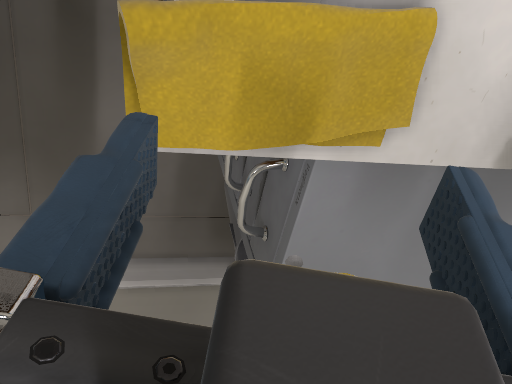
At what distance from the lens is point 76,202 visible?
0.107 meters

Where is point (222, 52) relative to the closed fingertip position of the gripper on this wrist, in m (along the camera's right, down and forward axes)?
(-0.029, -0.059, 0.056)

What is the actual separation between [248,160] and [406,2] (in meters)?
0.466

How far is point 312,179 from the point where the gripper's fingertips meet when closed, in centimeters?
31.8

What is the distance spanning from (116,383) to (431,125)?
0.858ft

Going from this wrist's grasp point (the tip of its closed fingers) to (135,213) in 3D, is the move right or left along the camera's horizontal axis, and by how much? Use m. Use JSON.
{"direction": "left", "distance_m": 0.050}

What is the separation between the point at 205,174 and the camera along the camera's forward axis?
120.1 centimetres

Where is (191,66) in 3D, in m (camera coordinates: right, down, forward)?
(-0.029, -0.057, 0.209)

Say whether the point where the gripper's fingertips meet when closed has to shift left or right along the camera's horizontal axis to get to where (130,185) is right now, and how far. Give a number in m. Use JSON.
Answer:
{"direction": "left", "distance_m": 0.046}

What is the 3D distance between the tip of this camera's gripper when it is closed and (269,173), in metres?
0.435

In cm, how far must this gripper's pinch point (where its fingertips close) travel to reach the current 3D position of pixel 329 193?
33.8

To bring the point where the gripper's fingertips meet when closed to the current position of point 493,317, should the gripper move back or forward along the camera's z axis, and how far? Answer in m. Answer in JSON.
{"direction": "back", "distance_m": 0.049}

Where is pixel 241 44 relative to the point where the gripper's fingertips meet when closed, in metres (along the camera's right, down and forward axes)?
(-0.020, -0.062, 0.055)

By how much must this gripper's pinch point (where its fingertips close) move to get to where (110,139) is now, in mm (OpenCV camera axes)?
(-56, -9, -24)

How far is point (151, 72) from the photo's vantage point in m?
0.207

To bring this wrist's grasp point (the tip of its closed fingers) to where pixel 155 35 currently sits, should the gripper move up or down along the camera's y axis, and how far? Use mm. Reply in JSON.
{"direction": "up", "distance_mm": 59}

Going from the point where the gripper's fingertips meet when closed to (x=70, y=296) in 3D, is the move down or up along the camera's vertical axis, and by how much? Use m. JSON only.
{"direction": "down", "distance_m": 0.027}

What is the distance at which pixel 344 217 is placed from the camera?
1.695ft

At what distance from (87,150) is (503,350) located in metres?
1.087

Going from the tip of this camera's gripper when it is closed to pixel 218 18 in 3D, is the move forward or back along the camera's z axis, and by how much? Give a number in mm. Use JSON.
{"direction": "forward", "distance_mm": 43}
